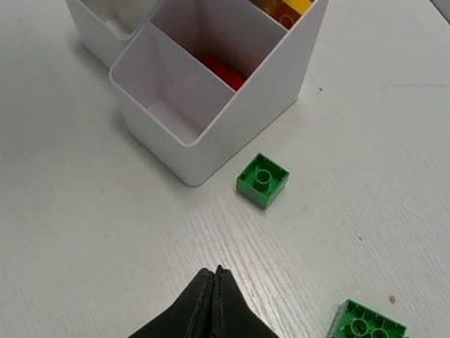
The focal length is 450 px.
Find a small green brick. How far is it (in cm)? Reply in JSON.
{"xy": [262, 180], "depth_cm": 38.5}
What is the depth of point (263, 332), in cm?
9.3
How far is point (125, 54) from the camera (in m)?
0.341
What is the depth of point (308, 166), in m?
0.401
